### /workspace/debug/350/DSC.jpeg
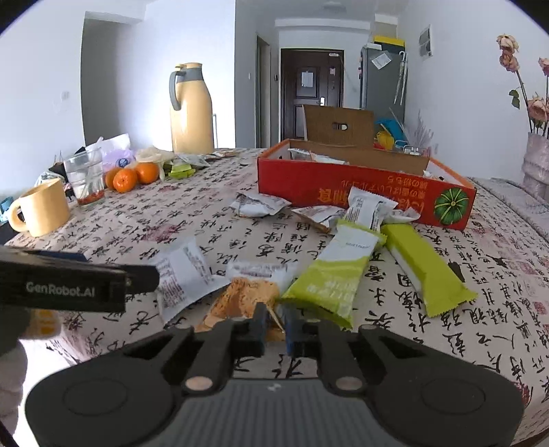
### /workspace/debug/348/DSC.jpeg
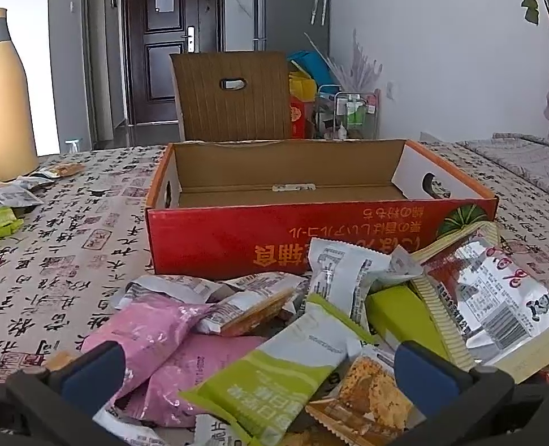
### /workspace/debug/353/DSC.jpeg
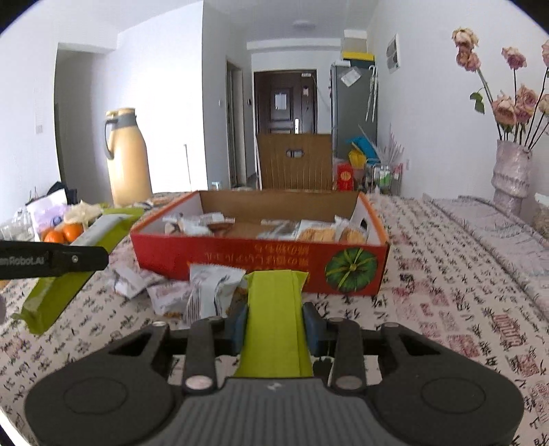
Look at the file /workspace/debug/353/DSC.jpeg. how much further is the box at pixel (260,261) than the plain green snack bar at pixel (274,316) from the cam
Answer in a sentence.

The box at pixel (260,261) sits 7 in further back.

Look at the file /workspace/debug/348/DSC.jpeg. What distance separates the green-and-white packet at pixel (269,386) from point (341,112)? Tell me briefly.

Somewhere around 83 in.

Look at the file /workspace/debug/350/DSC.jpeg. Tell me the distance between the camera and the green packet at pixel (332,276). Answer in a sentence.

It's roughly 8 in from the lens.

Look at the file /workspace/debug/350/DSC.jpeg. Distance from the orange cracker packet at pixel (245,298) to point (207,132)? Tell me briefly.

approx 28 in

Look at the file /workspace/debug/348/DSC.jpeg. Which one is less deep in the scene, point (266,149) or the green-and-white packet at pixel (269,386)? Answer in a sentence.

That would be the green-and-white packet at pixel (269,386).

